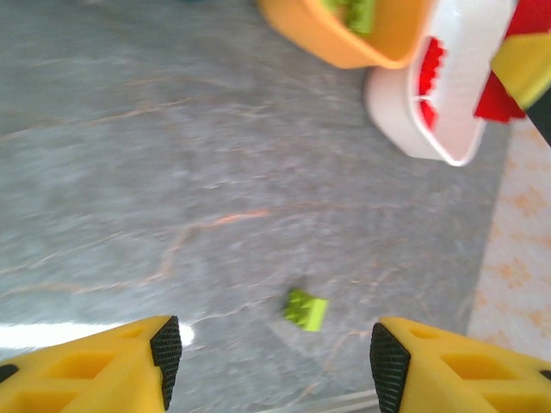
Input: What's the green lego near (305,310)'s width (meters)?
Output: 0.036 meters
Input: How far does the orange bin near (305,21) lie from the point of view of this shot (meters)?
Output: 0.255 meters
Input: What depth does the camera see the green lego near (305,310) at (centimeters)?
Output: 31.7 centimeters
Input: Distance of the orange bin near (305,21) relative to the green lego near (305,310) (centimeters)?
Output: 24.5 centimeters
